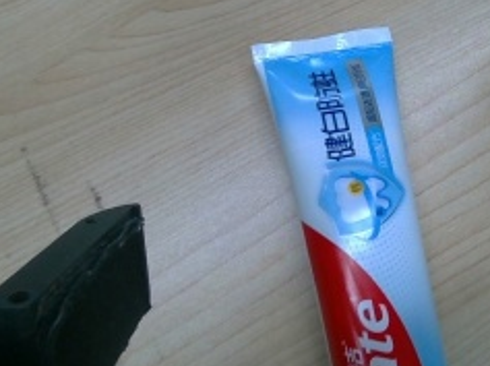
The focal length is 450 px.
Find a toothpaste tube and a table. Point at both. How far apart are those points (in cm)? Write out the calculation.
Toothpaste tube: pixel (362, 261), depth ≈ 15.4 cm
Table: pixel (58, 75), depth ≈ 20.1 cm
Gap across the image ≈ 15.0 cm
Depth gap = 20.1 - 15.4 = 4.7 cm
Total distance = sqrt(gap across the image^2 + depth gap^2) = sqrt(15.0^2 + 4.7^2) = 15.7 cm
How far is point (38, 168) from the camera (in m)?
0.194
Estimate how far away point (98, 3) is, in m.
0.205
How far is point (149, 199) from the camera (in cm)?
19.0
